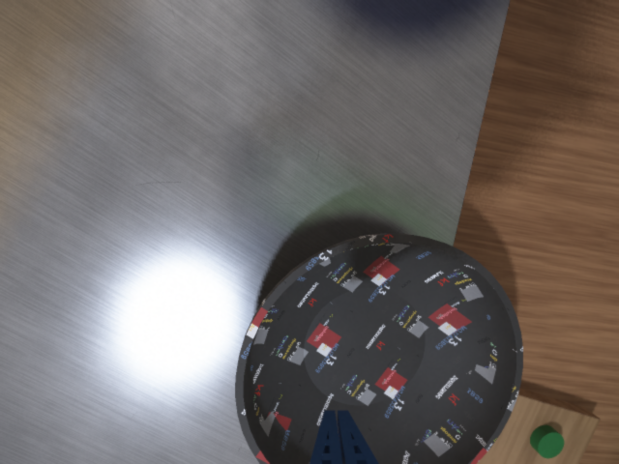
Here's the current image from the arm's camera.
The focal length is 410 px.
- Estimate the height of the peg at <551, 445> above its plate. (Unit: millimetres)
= 7
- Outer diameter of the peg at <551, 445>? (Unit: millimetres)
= 18
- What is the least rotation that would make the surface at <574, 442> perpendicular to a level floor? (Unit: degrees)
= 90
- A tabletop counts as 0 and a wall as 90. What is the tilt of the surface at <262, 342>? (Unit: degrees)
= 48
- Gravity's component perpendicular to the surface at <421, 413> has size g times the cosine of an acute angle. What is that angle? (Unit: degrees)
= 33
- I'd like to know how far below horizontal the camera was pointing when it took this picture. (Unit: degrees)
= 77
